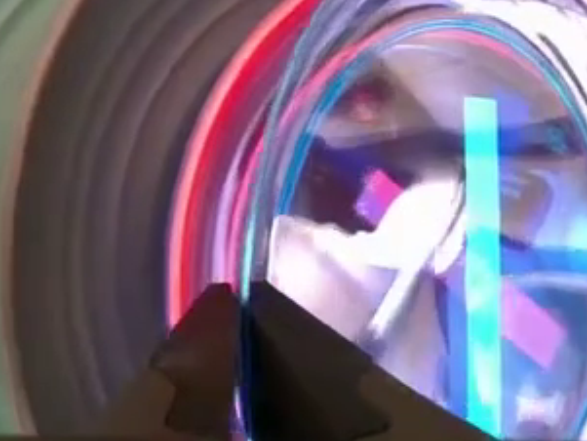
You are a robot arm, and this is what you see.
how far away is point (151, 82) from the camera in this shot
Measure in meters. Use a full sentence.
Point (151, 82) lies at roughly 0.117 meters from the camera.
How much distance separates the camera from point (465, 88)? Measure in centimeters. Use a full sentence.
The camera is separated from point (465, 88) by 15.4 centimeters.
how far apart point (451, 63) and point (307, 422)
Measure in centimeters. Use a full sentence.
The real-world distance between point (451, 63) and point (307, 422) is approximately 10.5 centimeters.
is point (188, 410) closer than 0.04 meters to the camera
No.
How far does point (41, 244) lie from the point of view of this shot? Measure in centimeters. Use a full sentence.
Point (41, 244) is at a depth of 10.5 centimeters.
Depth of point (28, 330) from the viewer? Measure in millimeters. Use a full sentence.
The range from the camera to point (28, 330) is 104 millimeters.
